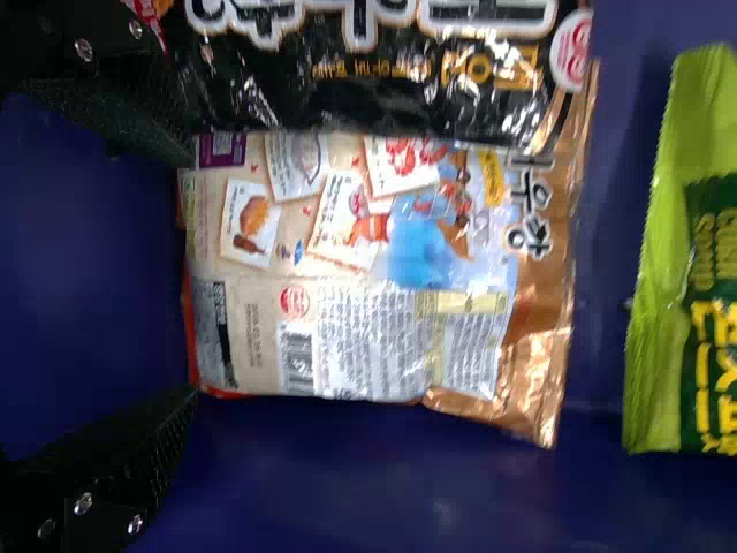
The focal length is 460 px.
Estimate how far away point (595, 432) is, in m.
0.222
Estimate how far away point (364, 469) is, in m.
0.206
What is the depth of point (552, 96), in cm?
16.6
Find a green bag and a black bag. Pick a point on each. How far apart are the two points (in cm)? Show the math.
Green bag: pixel (691, 324), depth: about 17.5 cm
Black bag: pixel (369, 69), depth: about 16.7 cm
Offset in the image plane: about 15.8 cm
Depth offset = 17.5 - 16.7 = 0.8 cm
Straight-line distance = sqrt(offset in the image plane^2 + depth offset^2) = sqrt(15.8^2 + 0.8^2) = 15.8 cm
